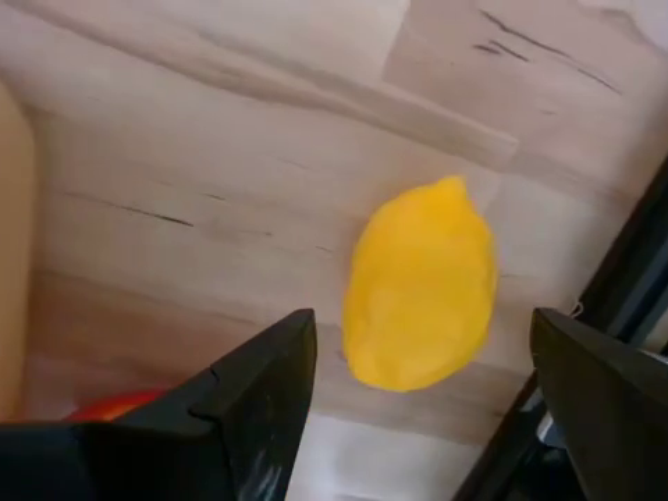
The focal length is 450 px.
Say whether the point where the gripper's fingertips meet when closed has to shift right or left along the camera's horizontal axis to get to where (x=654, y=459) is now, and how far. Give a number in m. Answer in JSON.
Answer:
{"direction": "right", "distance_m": 0.024}

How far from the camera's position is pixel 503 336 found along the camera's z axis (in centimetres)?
17.7

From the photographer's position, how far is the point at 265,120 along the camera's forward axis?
0.140 meters

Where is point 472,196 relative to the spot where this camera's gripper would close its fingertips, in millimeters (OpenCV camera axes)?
(25, -38, 45)

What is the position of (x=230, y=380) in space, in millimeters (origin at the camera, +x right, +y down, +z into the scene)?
(-16, 20, 71)

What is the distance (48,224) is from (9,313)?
32 mm

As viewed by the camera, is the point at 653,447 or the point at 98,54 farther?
the point at 98,54

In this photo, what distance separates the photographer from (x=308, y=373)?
3.83 inches

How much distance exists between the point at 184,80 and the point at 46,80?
1.45 inches

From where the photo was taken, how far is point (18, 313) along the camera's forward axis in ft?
0.516

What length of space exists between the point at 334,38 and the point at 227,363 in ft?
0.322

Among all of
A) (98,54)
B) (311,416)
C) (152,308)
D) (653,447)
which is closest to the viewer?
(653,447)

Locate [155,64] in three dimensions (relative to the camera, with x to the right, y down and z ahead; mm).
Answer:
(-50, -52, 133)

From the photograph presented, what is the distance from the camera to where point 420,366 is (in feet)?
0.432

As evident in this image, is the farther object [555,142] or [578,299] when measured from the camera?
[578,299]

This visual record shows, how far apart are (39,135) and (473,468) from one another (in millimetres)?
215

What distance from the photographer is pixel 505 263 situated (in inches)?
6.43

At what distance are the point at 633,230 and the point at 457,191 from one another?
77 mm

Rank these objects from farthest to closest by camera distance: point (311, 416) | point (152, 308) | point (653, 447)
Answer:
point (311, 416) → point (152, 308) → point (653, 447)

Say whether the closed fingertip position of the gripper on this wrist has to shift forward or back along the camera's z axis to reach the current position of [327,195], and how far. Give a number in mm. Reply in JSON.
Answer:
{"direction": "forward", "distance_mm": 43}

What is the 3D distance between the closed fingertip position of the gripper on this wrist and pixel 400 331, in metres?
0.021

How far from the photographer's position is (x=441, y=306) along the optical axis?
12.6 cm

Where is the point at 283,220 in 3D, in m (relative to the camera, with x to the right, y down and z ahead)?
(-0.016, -0.010, 0.153)

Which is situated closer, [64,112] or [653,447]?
[653,447]

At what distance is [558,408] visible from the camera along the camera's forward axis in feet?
0.288

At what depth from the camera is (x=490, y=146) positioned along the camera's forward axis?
0.145m

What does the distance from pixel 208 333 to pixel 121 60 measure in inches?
3.64
